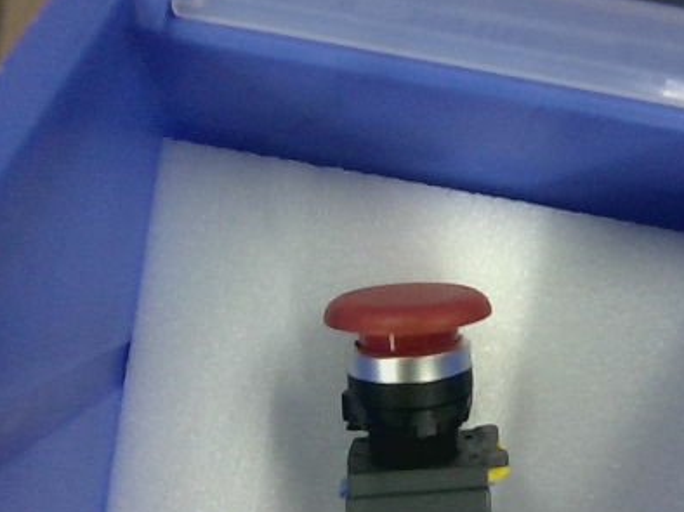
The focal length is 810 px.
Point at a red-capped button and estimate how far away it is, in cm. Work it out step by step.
Location: (400, 318)
Edge pixels: (325, 320), (480, 320)
Apparent size = 480 - 325 = 155 px
Actual size ≈ 3.6 cm
Distance from the camera = focal length * actual size / apparent size = 810 * 3.6 / 155 = 18.8 cm
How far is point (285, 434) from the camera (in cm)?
21.0
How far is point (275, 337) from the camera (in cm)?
20.9
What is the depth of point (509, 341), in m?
0.21
